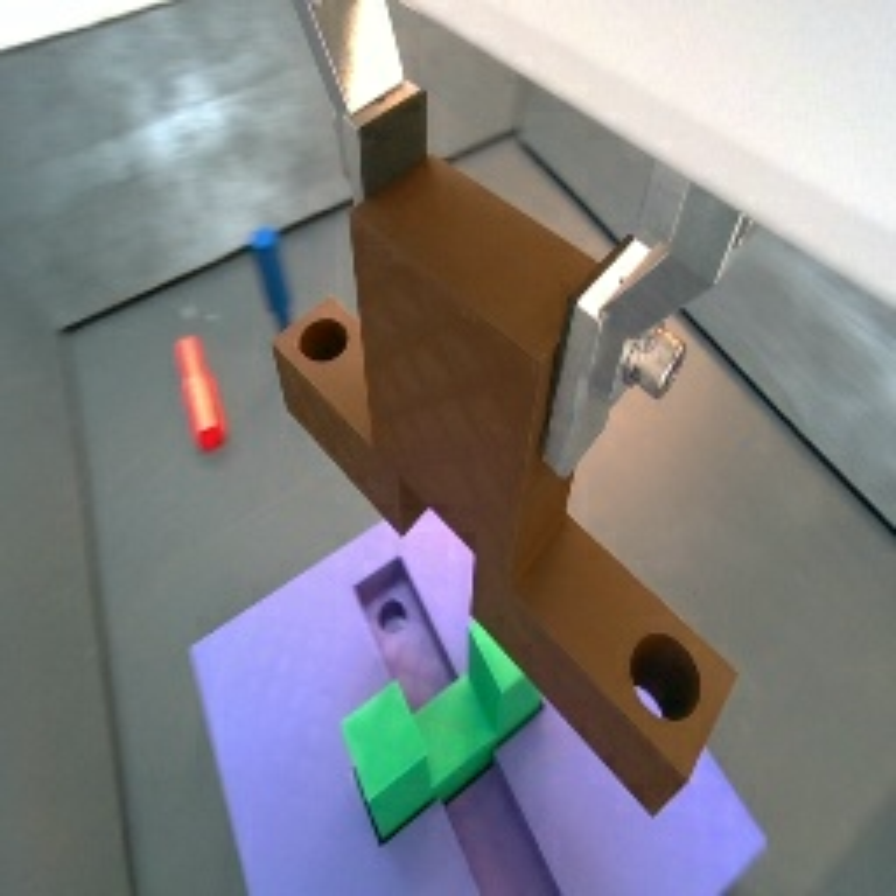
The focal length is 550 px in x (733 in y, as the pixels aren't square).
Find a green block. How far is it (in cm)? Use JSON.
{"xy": [383, 740], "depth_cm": 24.7}
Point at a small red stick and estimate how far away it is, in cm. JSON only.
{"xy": [204, 407], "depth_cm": 46.9}
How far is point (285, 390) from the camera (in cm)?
25.1
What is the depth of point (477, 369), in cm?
13.7
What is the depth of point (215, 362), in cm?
52.5
